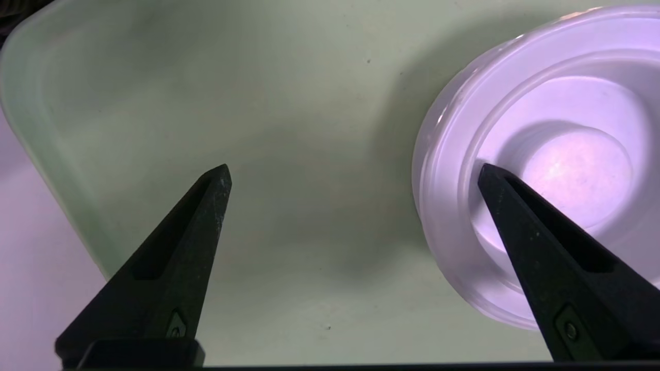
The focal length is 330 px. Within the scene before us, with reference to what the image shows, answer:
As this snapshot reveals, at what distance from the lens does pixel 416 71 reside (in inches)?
5.13

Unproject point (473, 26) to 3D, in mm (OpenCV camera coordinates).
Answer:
(54, -61, 124)

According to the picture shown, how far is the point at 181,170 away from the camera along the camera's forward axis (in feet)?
0.500

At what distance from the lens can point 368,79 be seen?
0.133 metres

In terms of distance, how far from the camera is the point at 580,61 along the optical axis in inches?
3.82

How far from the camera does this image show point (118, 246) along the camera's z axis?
0.166 m

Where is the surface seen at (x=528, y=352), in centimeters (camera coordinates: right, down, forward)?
(9.3, 7.7, 15.3)

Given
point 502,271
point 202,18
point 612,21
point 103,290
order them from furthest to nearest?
point 202,18 > point 502,271 > point 612,21 > point 103,290

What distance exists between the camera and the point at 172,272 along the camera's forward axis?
0.247ft

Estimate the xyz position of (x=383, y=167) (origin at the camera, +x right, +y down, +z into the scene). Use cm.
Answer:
(2.3, -0.9, 14.1)

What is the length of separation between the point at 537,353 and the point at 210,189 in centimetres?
16.2

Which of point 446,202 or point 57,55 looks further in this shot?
point 57,55

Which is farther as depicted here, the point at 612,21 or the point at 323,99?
the point at 323,99

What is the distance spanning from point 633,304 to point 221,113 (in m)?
0.144

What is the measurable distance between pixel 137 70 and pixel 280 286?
0.117 meters

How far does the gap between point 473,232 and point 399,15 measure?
8.5 cm

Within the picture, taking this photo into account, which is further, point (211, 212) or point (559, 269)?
point (211, 212)

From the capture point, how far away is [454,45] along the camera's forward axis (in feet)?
0.414

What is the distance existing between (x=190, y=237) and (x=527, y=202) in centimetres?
9.5

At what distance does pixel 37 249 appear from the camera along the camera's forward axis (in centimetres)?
17.6

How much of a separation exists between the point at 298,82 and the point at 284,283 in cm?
9.3

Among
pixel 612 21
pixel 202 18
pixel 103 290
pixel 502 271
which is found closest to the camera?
pixel 103 290

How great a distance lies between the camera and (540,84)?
10.1 centimetres
